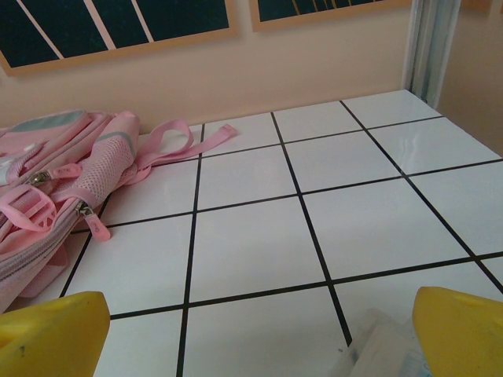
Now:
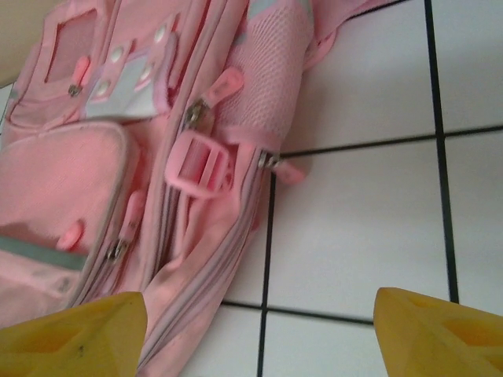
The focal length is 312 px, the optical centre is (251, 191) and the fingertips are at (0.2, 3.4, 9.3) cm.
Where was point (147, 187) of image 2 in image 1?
out of view
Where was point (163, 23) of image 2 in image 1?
[35, 142]
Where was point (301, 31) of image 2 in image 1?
[124, 153]
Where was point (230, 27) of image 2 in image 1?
[81, 149]
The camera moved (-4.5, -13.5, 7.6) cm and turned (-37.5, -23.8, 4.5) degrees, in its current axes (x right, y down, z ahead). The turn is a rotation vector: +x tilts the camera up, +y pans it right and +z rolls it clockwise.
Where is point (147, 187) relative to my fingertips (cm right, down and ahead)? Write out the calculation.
In image 1: out of view, so can't triangulate
Estimated depth ≈ 19.1 cm
Right of the camera = (x - centre x) * depth / focal length = (147 - 251) * 19.1 / 312 = -6.4 cm
Down from the camera = (y - centre y) * depth / focal length = (187 - 191) * 19.1 / 312 = -0.2 cm
Offset = (right, down, depth) - fingertips = (-6.4, -0.2, 19.1) - (0.2, 3.4, 9.3) = (-6.6, -3.6, 9.8) cm
Between the fingers? no
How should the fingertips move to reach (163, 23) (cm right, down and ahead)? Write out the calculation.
In image 1: (35, 142)
Lens distortion: small
With the camera's turn undone = (35, 142) rotated by (37.5, 23.8, -4.5) degrees = (142, -76)
Shift in y = -76 - 23 = -99 px
Pixels from centre = -76 - 191 = -267 px
Depth = (focal length * move down - pixels from centre * move ahead) / shift = (312 * (-13.5) - (-267) * 7.6) / (-99) = (-4212 - (-2029.2)) / (-99) = -2182.8 / (-99) = 22.0 cm
Right of the camera ≈ -6.2 cm
Down from the camera ≈ -12.0 cm
Offset = (right, down, depth) - fingertips = (-6.2, -12.0, 22.0) - (0.2, 3.4, 9.3) = (-6.4, -15.4, 12.7) cm
Between the fingers? no
